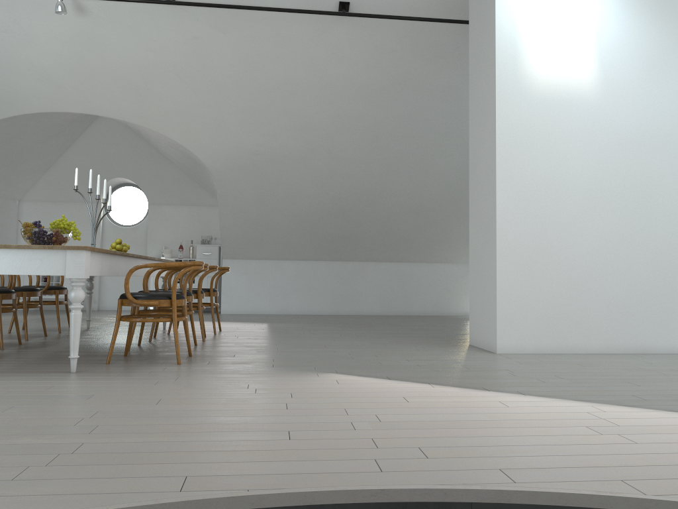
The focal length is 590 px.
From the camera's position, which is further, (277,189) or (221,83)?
(277,189)

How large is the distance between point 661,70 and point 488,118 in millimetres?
1651

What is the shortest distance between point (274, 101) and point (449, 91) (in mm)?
2224

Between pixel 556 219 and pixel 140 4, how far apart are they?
4.86 meters

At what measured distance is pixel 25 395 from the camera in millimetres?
2979

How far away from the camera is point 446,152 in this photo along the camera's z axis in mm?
8255

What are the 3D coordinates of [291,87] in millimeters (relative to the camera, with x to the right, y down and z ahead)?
(-588, -1857, 7287)

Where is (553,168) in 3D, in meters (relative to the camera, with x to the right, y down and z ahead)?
(1.89, -0.60, 5.17)

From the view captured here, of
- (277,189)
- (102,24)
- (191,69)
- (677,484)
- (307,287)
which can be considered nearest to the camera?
(677,484)

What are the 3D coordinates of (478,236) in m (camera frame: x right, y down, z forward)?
(1.31, -0.01, 5.51)

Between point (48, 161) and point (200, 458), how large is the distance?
8835 millimetres

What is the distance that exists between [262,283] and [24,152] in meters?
4.13

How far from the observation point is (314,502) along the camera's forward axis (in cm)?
171

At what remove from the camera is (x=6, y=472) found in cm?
183

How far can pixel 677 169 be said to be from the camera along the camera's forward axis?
531cm

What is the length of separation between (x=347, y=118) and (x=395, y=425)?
5.73m

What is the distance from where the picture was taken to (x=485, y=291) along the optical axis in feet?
17.4

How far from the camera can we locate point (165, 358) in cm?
438

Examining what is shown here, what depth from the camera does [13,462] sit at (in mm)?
1930

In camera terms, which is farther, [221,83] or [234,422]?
[221,83]

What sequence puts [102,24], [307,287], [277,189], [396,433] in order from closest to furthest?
[396,433] < [102,24] < [277,189] < [307,287]

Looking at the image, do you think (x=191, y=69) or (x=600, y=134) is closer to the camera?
(x=600, y=134)

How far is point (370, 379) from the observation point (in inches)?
143
